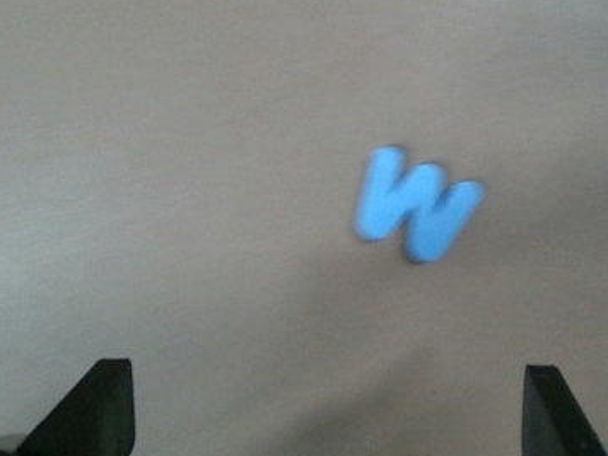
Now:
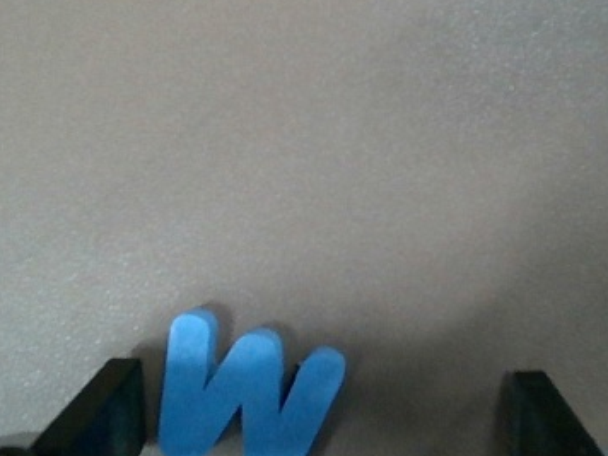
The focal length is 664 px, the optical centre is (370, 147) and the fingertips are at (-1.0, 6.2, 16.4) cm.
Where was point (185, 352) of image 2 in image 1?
[378, 171]
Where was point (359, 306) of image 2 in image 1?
[492, 157]
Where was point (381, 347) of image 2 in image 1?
[505, 186]
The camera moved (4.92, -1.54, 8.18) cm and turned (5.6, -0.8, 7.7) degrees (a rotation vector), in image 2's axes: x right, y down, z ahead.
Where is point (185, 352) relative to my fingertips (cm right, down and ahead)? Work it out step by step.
Same point in image 1: (378, 171)
Lens distortion: small
With the camera's turn undone = (378, 171) rotated by (-5.6, 0.8, -7.7) degrees = (395, 234)
Shift in x = 395 - 185 = 210 px
Pixels from centre = 395 - 370 = 25 px
Depth = (focal length × move right - pixels from centre × move ahead) / shift = (664 × 4.92 - 25 × 8.18) / 210 = (3266.88 - 204.5) / 210 = 3062.38 / 210 = 14.6 cm
Right of the camera = (x - centre x) × depth / focal length = (185 - 370) × 14.6 / 664 = -4.1 cm
Down from the camera = (y - centre y) × depth / focal length = (352 - 147) × 14.6 / 664 = 4.5 cm
Offset = (right, down, depth) - fingertips = (-4.1, 4.5, 14.6) - (-1.0, 6.2, 16.4) = (-3.1, -1.7, -1.8) cm
If I closed now, would that point be between the fingertips? no
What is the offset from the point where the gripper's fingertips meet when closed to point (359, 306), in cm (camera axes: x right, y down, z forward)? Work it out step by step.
Same point in image 1: (492, 157)
Lens distortion: small
With the camera's turn undone = (492, 157) rotated by (-5.6, 0.8, -7.7) degrees = (507, 205)
Shift in x = 507 - 359 = 148 px
Pixels from centre = 507 - 370 = 137 px
Depth = (focal length × move right - pixels from centre × move ahead) / shift = (664 × 4.92 - 137 × 8.18) / 148 = (3266.88 - 1120.66) / 148 = 2146.22 / 148 = 14.5 cm
Right of the camera = (x - centre x) × depth / focal length = (359 - 370) × 14.5 / 664 = -0.2 cm
Down from the camera = (y - centre y) × depth / focal length = (306 - 147) × 14.5 / 664 = 3.5 cm
Offset = (right, down, depth) - fingertips = (-0.2, 3.5, 14.5) - (-1.0, 6.2, 16.4) = (0.8, -2.7, -1.9) cm
If I closed now, would that point be between the fingertips? no
